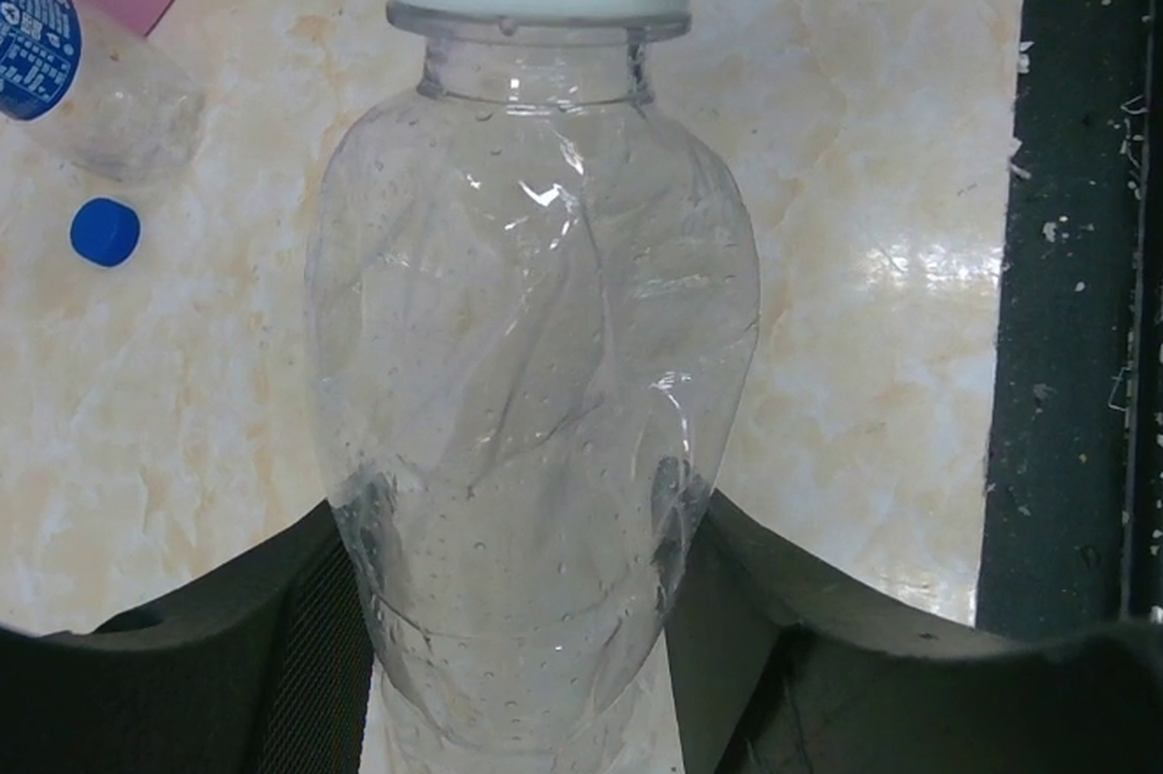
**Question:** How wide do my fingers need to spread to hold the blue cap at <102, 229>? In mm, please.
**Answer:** 30 mm.

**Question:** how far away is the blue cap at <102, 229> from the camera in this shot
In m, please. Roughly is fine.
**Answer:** 0.34 m.

